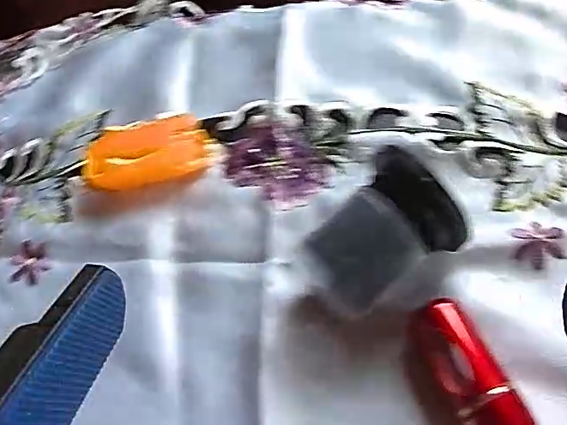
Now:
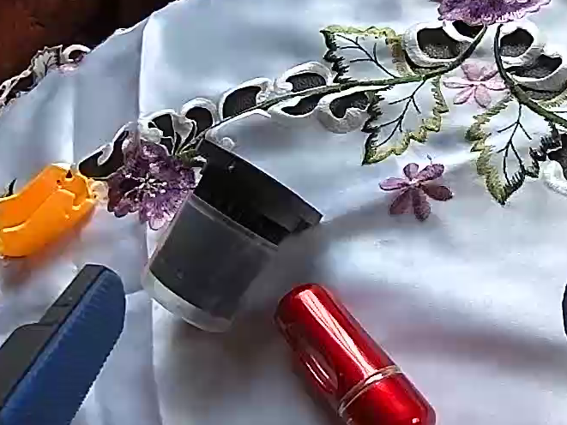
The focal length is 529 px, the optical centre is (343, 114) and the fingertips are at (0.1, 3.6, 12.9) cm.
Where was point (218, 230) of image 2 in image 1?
[390, 228]
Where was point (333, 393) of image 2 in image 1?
[460, 396]
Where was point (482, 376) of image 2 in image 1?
out of view
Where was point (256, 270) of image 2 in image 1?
[398, 274]
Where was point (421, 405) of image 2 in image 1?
[533, 419]
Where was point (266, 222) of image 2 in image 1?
[425, 233]
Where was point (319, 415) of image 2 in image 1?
[424, 415]
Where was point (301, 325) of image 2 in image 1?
[444, 330]
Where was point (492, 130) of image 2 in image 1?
out of view
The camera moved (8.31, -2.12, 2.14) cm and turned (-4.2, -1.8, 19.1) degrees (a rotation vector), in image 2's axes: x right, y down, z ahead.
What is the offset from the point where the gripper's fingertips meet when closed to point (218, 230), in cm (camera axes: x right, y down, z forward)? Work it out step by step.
Same point in image 1: (390, 228)
Lens distortion: small
Without the rotation = (390, 228) rotated by (4.2, 1.8, -19.1) degrees = (434, 165)
Shift in x = 434 - 218 = 216 px
Pixels from centre = 434 - 343 = 91 px
Depth = (focal length * move right - pixels from centre * move ahead) / shift = (529 * 8.31 - 91 * 2.14) / 216 = (4395.99 - 194.74) / 216 = 4201.25 / 216 = 19.5 cm
Right of the camera: about -4.8 cm
Down from the camera: about 4.4 cm
From the fingertips = (right, down, depth) - fingertips = (-4.8, 4.4, 19.5) - (0.1, 3.6, 12.9) = (-4.9, 0.8, 6.6) cm
Between the fingers? no
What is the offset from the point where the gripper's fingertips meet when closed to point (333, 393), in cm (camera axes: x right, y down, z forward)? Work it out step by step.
Same point in image 1: (460, 396)
Lens distortion: too large to triangulate
Depth by eye: about 15.8 cm
Right of the camera: about -0.3 cm
Down from the camera: about 9.3 cm
From the fingertips = (right, down, depth) - fingertips = (-0.3, 9.3, 15.8) - (0.1, 3.6, 12.9) = (-0.4, 5.7, 2.9) cm
Between the fingers? no
